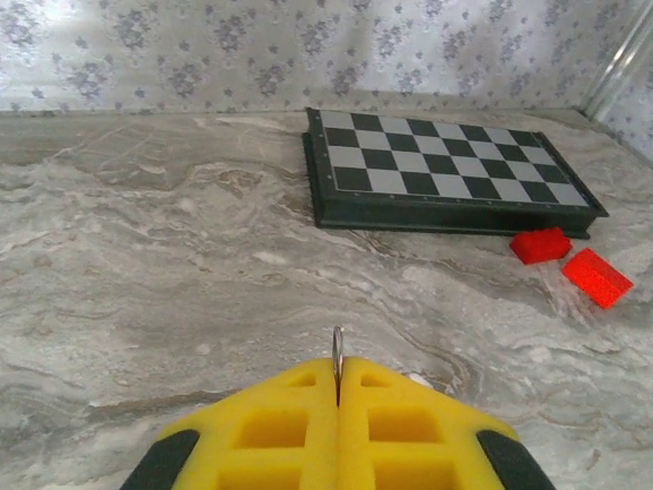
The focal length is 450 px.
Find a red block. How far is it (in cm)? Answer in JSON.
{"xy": [591, 274], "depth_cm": 47.4}
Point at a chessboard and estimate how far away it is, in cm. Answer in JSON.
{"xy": [383, 172], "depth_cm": 50.8}
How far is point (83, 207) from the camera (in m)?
0.439
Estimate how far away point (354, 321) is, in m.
0.403
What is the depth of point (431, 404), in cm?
7.0
